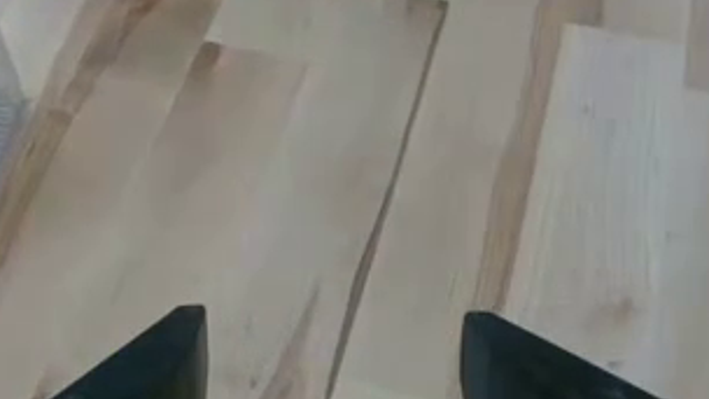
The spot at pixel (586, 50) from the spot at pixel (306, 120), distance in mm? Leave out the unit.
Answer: 108
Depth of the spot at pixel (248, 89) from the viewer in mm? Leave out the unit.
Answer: 284
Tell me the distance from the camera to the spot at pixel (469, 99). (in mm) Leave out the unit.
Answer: 283
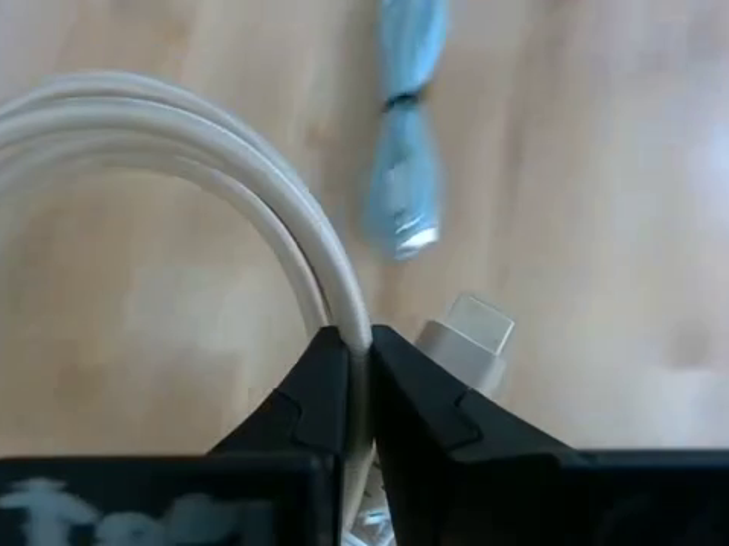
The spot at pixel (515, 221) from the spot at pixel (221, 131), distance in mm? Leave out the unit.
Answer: 125
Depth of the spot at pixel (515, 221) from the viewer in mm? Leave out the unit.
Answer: 195
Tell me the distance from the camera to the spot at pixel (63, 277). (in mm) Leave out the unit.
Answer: 160
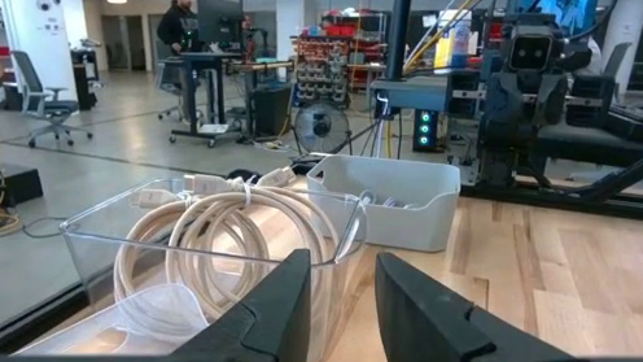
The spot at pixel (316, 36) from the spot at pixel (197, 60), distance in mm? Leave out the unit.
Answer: 1005
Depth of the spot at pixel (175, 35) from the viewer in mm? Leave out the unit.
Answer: 3509
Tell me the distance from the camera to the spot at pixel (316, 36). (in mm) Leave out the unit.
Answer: 3568
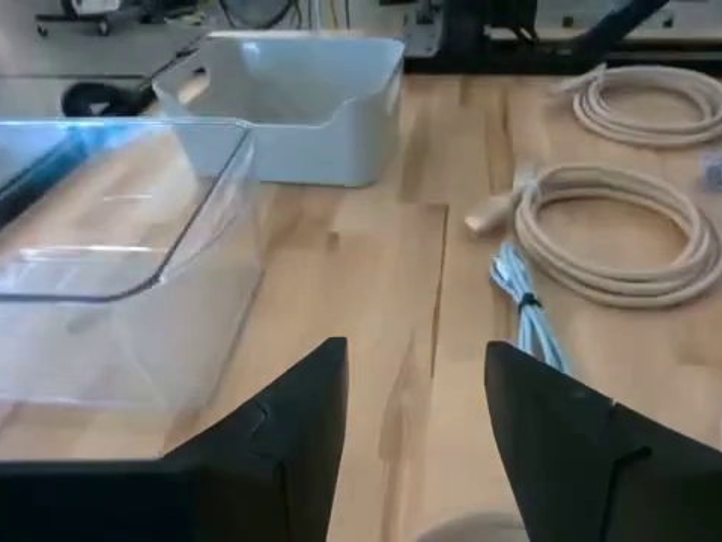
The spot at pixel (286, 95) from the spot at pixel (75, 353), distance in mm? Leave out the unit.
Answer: 331
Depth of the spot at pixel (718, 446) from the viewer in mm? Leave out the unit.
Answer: 233
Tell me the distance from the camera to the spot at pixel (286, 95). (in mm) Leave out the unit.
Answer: 510
